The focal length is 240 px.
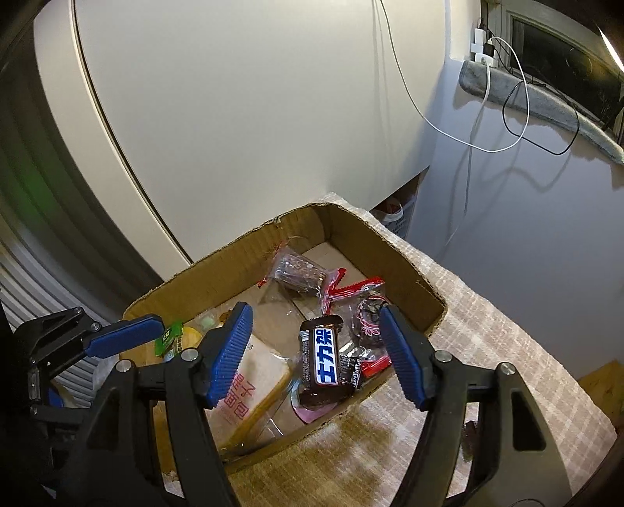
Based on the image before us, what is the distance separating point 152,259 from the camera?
8.70 inches

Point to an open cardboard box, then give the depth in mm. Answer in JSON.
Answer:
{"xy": [233, 249], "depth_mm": 225}

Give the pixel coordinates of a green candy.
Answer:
[168,337]

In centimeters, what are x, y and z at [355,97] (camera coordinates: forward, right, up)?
(29.5, 5.9, 21.5)

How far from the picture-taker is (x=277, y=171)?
29.0 cm

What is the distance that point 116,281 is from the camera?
1.044 ft

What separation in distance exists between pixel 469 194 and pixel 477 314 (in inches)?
18.88

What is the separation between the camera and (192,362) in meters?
0.068

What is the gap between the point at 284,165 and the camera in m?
0.292

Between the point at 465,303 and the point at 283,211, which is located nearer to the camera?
the point at 465,303

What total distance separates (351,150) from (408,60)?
217mm

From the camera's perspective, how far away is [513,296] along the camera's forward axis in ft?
1.812

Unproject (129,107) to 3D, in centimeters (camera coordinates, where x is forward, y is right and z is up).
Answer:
(13.1, -15.5, 11.7)

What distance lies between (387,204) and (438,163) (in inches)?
7.75

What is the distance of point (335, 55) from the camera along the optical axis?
23.1 centimetres

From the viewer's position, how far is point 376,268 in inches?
8.99

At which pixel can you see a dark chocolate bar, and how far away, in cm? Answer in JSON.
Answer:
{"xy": [325, 360], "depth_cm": 16.8}

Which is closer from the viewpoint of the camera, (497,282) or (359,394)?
(359,394)

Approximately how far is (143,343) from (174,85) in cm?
20.5

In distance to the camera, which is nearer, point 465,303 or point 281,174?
point 465,303
